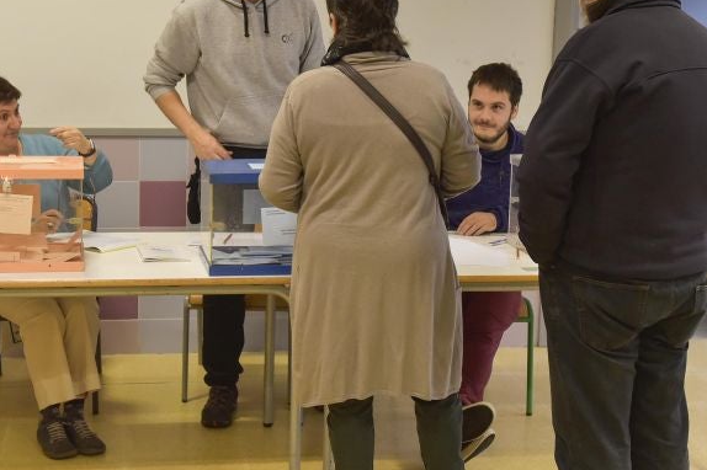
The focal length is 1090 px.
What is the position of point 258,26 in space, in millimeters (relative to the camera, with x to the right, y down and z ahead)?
(-291, -638, 3310)

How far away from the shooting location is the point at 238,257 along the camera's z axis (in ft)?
9.42

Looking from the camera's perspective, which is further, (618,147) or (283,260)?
(283,260)

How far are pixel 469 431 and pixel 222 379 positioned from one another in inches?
34.2

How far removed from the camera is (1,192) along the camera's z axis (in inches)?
110

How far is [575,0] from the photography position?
4306 mm

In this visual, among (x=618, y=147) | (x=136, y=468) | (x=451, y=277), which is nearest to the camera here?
(x=618, y=147)

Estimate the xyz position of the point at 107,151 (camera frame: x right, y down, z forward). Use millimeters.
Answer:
(-915, -309, 4023)

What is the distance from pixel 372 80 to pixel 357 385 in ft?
2.22

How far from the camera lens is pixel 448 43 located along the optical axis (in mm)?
4238

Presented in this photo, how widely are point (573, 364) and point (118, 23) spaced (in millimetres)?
2391

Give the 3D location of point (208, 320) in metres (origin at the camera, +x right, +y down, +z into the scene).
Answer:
(-0.47, 0.28, 3.51)

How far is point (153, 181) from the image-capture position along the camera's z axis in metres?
4.10

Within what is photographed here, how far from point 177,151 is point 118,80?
13.6 inches

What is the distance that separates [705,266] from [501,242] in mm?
1135

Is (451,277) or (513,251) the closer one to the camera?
(451,277)

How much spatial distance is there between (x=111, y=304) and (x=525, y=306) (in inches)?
62.4

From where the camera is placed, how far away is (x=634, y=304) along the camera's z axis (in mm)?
2147

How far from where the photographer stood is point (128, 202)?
13.4 ft

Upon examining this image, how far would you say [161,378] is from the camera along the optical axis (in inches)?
155

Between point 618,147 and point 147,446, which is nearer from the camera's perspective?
point 618,147

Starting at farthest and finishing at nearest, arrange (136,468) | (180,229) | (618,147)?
(180,229) > (136,468) > (618,147)

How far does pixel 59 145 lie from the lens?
3.23 meters
